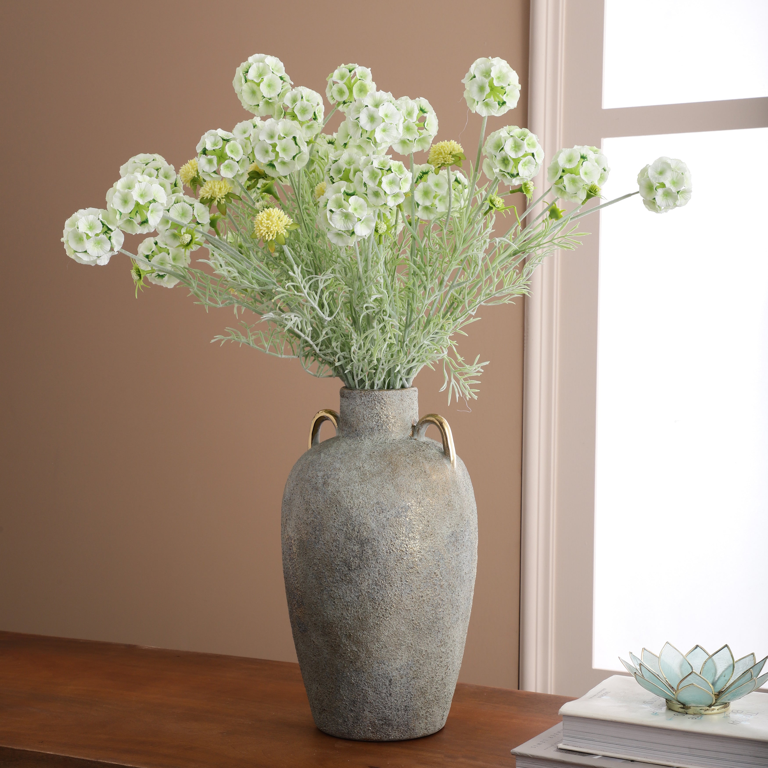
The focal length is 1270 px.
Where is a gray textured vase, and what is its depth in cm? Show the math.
Location: (380, 569)
Opposite edges: (380, 391), (380, 738)
Apparent size = 738 - 391 = 347 px
Real size ≈ 32.3 cm
Distance = focal length × real size / apparent size = 1270 × 32.3 / 347 = 118.2 cm
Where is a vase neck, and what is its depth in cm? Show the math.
Location: (378, 412)
Opposite edges: (339, 414), (418, 411)
Apparent size = √((418 - 339)² + (414 - 411)²) = 79 px
Real size ≈ 7.7 cm
Distance = focal length × real size / apparent size = 1270 × 7.7 / 79 = 123.8 cm
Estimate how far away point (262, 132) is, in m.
1.135
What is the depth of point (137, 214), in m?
1.134
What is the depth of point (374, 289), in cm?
122.3
